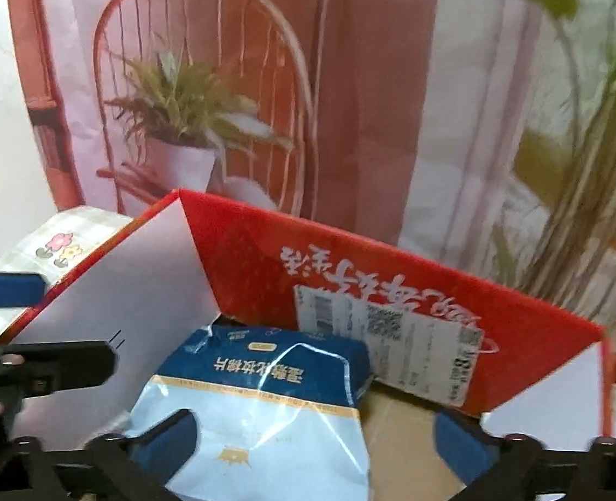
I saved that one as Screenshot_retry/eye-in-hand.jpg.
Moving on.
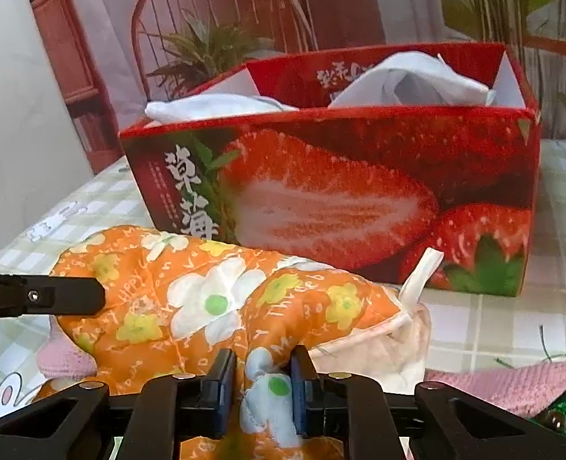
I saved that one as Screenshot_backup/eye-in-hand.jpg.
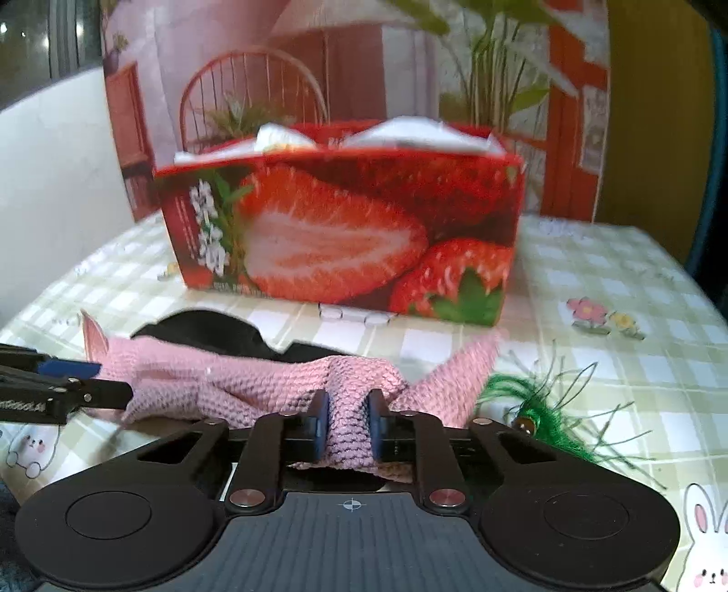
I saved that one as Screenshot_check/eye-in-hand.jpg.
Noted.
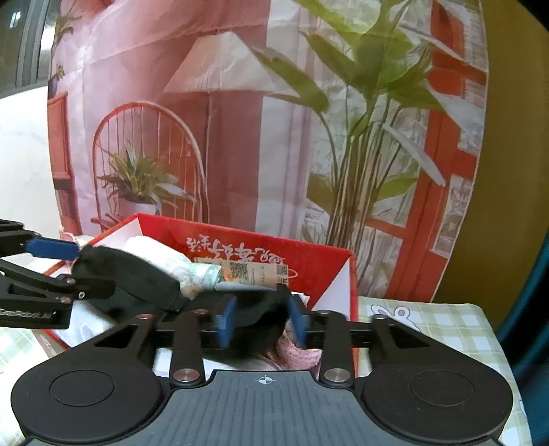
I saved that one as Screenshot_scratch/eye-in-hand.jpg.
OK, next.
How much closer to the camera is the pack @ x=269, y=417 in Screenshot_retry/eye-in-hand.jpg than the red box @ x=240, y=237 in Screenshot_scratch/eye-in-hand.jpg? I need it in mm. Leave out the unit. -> 85
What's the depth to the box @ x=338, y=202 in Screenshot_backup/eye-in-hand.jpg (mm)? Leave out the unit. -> 271
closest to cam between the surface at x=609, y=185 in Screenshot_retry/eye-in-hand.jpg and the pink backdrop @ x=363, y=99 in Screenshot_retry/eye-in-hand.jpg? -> surface at x=609, y=185 in Screenshot_retry/eye-in-hand.jpg
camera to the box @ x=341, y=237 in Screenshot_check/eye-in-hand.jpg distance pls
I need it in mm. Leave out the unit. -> 240
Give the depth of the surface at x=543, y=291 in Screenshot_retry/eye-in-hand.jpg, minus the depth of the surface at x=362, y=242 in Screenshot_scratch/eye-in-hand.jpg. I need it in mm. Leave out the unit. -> -70
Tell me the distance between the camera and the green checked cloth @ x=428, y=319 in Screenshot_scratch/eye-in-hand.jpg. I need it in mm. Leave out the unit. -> 349
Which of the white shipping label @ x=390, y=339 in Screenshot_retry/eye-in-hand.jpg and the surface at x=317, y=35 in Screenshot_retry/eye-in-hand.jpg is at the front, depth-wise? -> white shipping label @ x=390, y=339 in Screenshot_retry/eye-in-hand.jpg
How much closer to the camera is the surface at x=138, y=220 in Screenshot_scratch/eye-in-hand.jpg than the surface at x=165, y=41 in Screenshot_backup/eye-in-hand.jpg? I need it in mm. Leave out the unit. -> 394
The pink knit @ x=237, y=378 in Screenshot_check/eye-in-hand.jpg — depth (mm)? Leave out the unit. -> 163
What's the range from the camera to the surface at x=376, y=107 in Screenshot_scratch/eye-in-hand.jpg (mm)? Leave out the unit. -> 338
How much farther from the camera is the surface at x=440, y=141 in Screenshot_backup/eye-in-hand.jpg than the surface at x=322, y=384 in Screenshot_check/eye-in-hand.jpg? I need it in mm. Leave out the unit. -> 61
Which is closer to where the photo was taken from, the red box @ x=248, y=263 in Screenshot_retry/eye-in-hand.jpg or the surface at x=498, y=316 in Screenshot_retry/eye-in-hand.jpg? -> surface at x=498, y=316 in Screenshot_retry/eye-in-hand.jpg
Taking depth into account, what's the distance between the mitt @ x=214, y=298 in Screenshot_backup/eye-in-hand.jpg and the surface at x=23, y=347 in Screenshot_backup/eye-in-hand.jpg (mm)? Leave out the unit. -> 259
